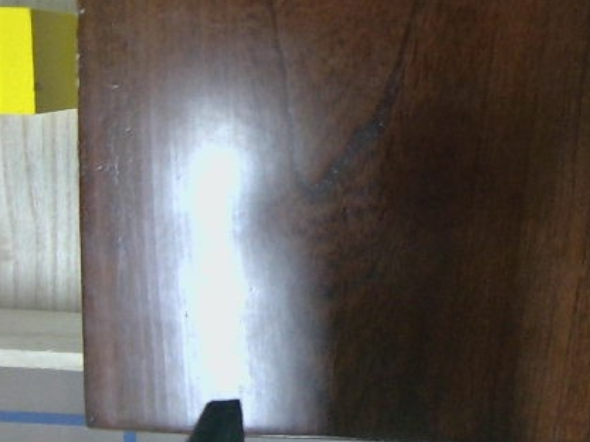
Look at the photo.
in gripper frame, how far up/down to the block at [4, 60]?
up 9.4 cm

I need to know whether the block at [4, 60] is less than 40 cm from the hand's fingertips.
yep

